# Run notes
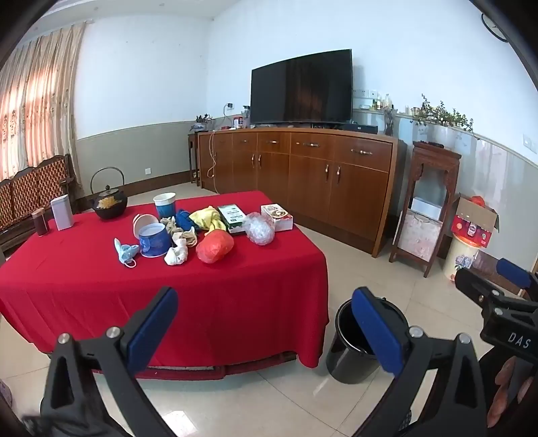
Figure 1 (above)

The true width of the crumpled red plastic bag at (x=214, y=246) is 76 mm.
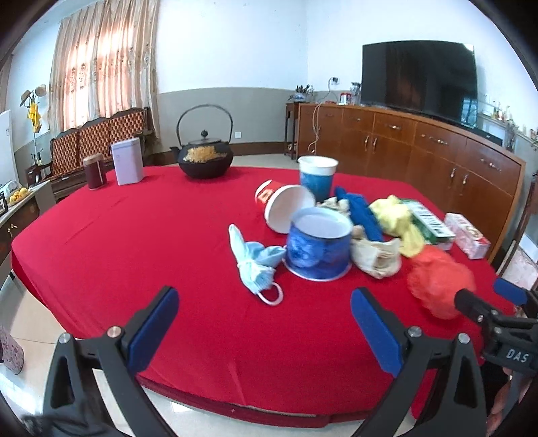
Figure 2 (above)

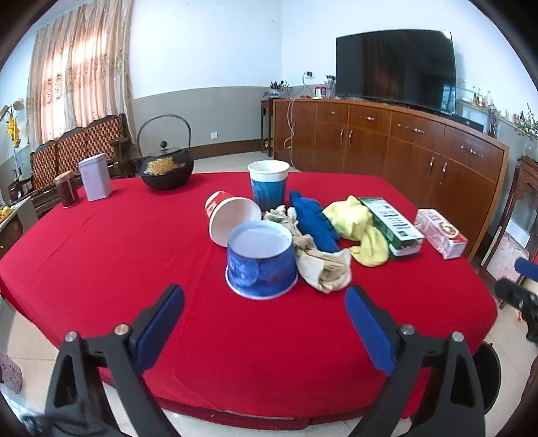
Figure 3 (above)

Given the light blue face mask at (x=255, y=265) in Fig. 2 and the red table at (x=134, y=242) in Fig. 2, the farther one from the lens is the red table.
